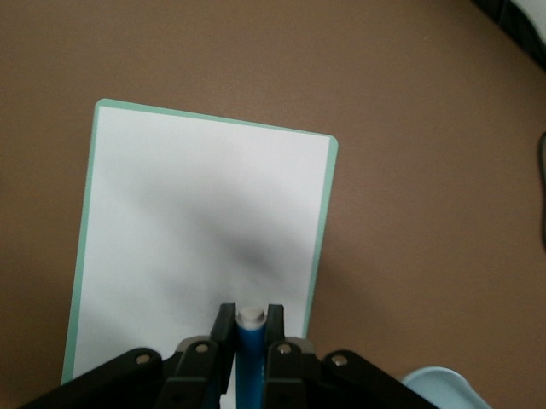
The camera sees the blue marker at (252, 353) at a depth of 15 cm.
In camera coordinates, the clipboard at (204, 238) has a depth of 31 cm.
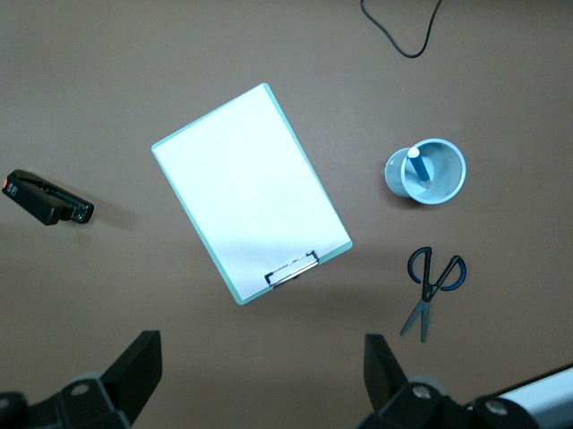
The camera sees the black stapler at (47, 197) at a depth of 52 cm.
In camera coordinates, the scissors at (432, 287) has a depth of 58 cm.
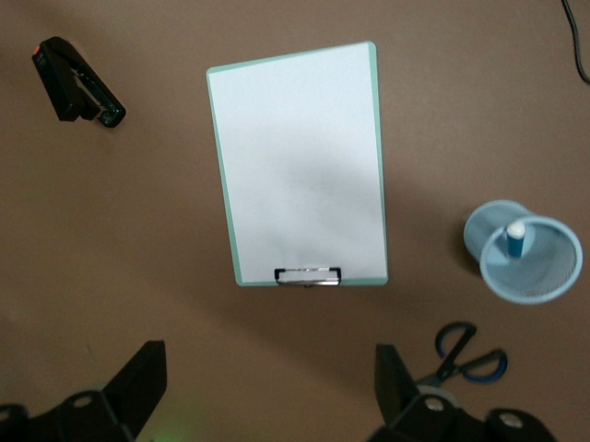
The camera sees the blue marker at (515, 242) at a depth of 35 cm.
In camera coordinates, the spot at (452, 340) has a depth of 48 cm.
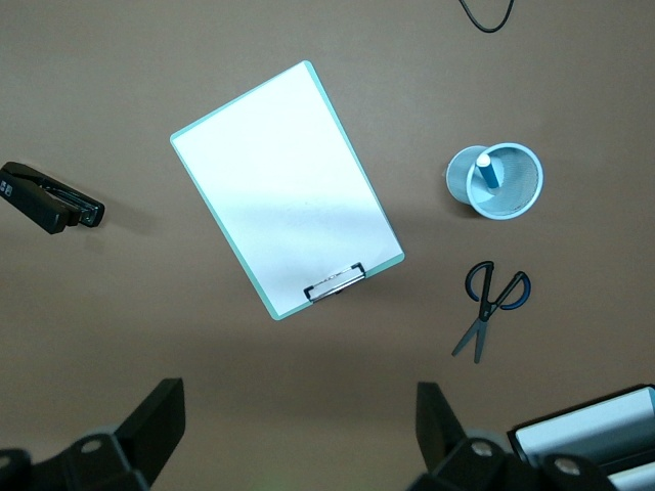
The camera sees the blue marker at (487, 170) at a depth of 47 cm.
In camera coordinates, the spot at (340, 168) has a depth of 56 cm.
